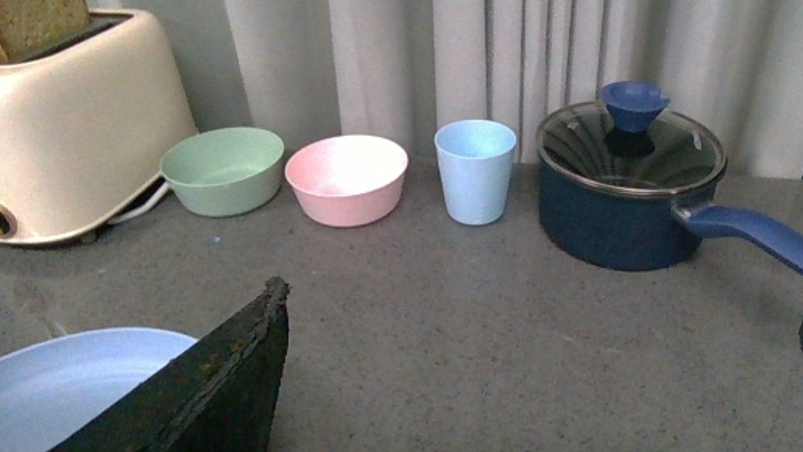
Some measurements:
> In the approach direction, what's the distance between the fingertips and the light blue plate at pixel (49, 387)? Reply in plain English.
The approach depth from the fingertips to the light blue plate is about 7.8 in.
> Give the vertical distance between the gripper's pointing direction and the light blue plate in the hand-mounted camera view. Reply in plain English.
Measured in the wrist cam image, the light blue plate's vertical distance from the end effector's aim line is 9.9 in down.
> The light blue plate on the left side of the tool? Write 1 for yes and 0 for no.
1
